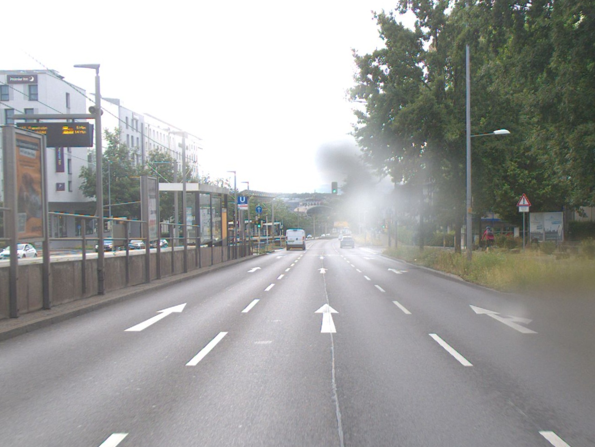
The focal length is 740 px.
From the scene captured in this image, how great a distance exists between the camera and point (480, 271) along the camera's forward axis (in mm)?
25031

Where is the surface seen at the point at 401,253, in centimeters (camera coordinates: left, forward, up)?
(-698, 4976, -193)

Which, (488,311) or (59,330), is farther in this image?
(488,311)

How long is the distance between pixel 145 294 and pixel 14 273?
22.4 feet

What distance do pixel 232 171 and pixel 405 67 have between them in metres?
14.1

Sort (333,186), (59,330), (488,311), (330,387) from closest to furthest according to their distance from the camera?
(330,387)
(59,330)
(488,311)
(333,186)

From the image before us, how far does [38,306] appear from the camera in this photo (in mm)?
13730

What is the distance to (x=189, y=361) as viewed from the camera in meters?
9.10

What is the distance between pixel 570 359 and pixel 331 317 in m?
5.54

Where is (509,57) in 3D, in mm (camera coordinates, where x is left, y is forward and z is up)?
(-4781, 16508, 3563)

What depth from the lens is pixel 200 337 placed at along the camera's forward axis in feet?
36.9

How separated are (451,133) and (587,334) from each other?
65.5 feet

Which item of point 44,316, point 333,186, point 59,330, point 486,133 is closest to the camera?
point 59,330

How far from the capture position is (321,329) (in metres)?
12.1

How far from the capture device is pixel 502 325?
1256 cm

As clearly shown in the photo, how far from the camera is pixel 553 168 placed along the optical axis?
16.5 meters

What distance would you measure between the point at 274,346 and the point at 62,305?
244 inches

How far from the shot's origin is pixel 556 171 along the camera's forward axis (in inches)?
653

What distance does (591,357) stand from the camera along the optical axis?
9.27 meters

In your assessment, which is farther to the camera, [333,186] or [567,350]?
[333,186]

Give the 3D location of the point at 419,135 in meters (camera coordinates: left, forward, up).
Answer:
(-5.94, 35.79, 4.08)

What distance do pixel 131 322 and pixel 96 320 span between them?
0.73 metres

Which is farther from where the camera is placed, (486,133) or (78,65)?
(486,133)
